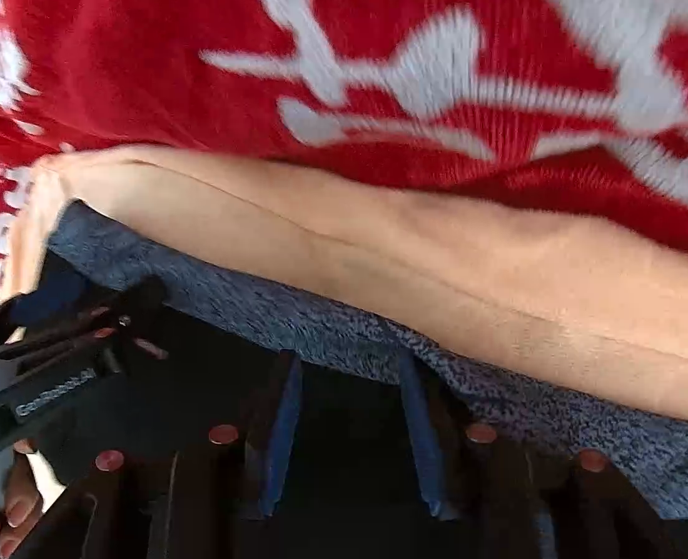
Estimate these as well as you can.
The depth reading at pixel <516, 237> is five inches.
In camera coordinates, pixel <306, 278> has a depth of seven inches.
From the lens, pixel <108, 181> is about ten inches away.
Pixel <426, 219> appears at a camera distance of six inches.
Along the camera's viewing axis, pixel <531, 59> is three inches out.
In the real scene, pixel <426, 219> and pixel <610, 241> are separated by three inches, point to point.
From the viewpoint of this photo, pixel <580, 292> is five inches away.
